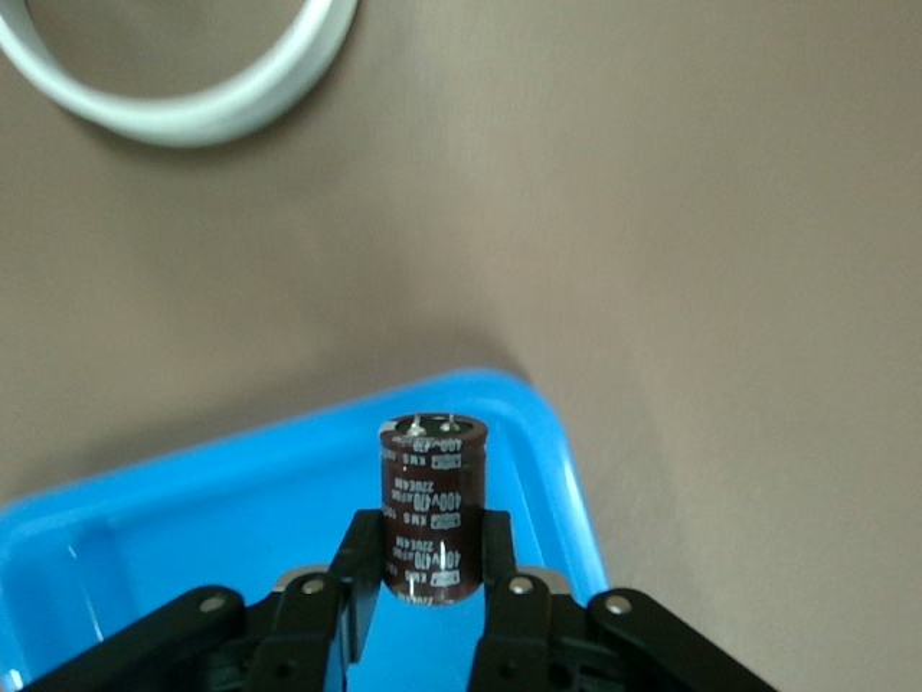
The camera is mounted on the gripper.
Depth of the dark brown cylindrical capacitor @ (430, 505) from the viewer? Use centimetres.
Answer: 14.7
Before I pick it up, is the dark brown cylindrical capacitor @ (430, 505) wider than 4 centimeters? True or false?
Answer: false
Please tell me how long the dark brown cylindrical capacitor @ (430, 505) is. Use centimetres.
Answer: 5.1
